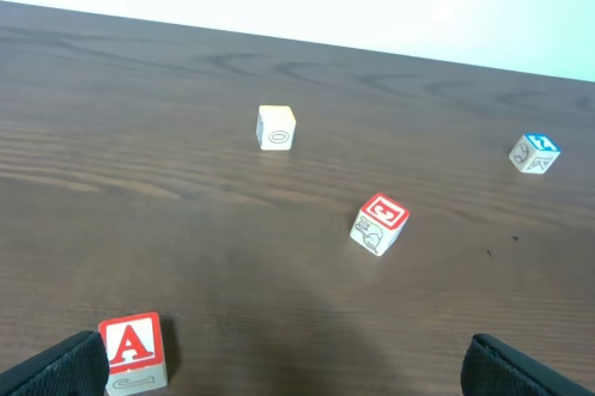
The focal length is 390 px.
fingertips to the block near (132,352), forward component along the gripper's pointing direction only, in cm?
Roughly 7.2 cm

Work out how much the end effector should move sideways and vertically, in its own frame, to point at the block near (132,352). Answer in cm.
7.4 cm to the left, 7.4 cm down

